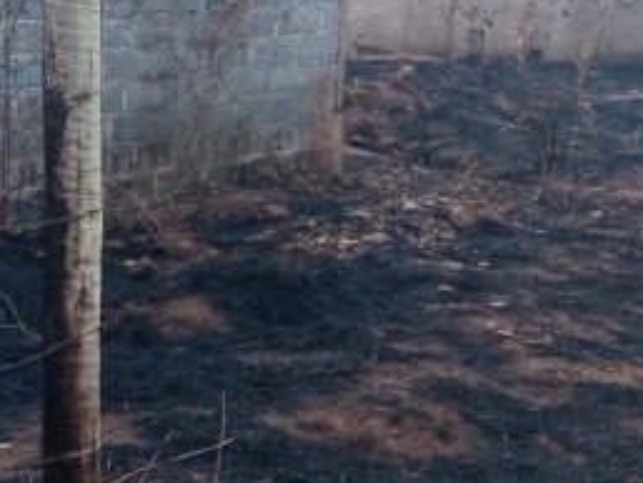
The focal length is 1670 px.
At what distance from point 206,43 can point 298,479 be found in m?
4.75

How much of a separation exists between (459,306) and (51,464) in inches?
167

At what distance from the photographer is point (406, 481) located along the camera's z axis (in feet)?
19.9

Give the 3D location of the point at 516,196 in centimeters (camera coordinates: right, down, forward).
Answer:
(130, -30, 1106)

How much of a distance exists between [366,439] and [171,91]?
421cm

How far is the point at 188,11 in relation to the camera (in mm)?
10077

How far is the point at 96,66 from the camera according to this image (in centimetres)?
426

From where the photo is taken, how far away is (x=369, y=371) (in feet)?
23.8

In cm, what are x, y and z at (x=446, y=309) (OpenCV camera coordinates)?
(63, 34, 839)

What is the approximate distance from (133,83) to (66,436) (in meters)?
5.68

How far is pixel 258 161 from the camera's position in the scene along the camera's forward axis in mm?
10823

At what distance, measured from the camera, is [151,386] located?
6871 millimetres

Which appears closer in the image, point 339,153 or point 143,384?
point 143,384

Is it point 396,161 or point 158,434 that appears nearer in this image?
point 158,434

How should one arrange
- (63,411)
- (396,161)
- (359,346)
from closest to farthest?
1. (63,411)
2. (359,346)
3. (396,161)

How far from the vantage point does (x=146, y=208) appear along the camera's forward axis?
9.71 m

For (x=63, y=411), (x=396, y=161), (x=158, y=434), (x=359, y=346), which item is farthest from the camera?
(x=396, y=161)

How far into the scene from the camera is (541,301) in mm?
8669

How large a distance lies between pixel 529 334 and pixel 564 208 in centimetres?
290

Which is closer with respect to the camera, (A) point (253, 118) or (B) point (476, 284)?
(B) point (476, 284)

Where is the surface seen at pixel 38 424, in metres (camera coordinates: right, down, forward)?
(-1.04, 0.68, 6.31)

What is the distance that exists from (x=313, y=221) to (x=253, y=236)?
49 cm

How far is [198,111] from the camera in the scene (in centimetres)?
1028
